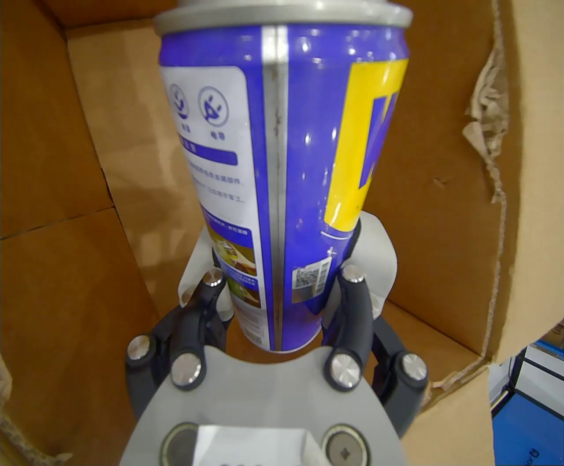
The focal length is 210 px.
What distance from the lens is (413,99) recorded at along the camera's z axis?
0.139 m

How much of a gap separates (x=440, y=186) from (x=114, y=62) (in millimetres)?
270

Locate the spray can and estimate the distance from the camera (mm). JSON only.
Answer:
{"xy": [285, 131], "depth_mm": 52}

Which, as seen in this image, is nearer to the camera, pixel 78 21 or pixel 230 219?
pixel 230 219

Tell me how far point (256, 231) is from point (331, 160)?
31 mm

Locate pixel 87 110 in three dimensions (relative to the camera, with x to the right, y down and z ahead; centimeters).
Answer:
(-14.9, -9.5, 16.2)

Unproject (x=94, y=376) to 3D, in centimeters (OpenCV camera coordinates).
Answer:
(-9.2, 7.8, 10.3)

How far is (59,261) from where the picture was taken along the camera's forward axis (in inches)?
3.98

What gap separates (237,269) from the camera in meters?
0.083

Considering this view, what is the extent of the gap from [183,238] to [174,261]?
0.024 meters

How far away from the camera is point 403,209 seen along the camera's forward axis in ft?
0.563

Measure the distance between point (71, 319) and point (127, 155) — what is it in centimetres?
13.6

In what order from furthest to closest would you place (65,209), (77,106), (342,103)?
(77,106) > (65,209) > (342,103)

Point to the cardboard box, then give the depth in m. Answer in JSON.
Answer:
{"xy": [441, 175], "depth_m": 0.137}

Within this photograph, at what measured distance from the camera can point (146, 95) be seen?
0.174 metres

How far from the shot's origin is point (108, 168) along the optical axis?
0.175 metres

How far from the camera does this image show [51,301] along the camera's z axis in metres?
0.090

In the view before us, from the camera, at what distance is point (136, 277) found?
0.188 metres

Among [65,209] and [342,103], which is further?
[65,209]
